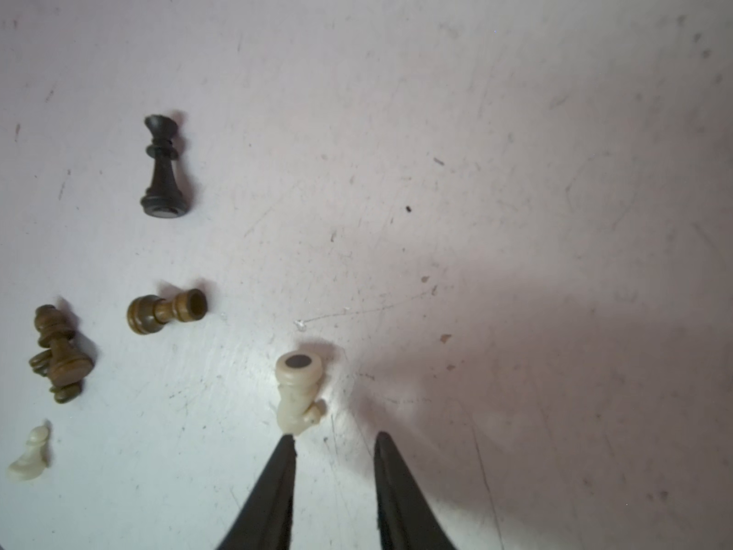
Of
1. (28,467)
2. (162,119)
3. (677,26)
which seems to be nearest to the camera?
(677,26)

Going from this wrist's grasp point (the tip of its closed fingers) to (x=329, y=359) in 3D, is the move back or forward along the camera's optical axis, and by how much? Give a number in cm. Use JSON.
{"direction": "forward", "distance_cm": 2.7}

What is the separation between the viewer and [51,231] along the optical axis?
159 mm

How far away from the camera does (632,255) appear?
100 millimetres

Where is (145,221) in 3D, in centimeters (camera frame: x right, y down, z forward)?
(-11.0, -2.5, 14.2)

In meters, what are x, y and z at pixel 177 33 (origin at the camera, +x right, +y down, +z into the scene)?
(-0.090, -0.107, 0.138)

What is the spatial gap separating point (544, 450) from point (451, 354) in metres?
0.039

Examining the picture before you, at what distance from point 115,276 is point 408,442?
159 mm

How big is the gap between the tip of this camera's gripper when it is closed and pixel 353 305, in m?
0.047

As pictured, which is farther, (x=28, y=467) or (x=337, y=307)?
(x=28, y=467)

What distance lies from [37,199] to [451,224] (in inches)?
9.04

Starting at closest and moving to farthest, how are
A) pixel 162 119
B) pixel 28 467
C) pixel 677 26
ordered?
pixel 677 26, pixel 162 119, pixel 28 467

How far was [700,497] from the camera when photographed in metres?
0.097

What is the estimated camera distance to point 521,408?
10.7 centimetres

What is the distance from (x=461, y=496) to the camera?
11.2 cm

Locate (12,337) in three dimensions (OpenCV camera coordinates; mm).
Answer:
(-219, 36, 168)

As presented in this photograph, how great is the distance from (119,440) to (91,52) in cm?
19.4

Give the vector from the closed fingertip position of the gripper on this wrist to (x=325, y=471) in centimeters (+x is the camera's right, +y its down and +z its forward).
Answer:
(-0.8, 2.3, 2.8)

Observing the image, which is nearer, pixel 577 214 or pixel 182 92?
pixel 577 214

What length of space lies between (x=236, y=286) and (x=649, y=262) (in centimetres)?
14.4

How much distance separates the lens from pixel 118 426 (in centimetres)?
14.8

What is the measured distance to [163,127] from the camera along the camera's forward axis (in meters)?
0.129

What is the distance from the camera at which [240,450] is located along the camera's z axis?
13.1cm

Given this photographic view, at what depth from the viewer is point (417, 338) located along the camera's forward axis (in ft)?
0.375

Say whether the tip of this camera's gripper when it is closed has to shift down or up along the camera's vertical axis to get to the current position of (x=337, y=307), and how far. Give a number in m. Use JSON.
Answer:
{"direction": "up", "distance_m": 0.039}

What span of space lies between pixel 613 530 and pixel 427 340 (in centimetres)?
7.4

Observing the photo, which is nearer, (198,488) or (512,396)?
(512,396)
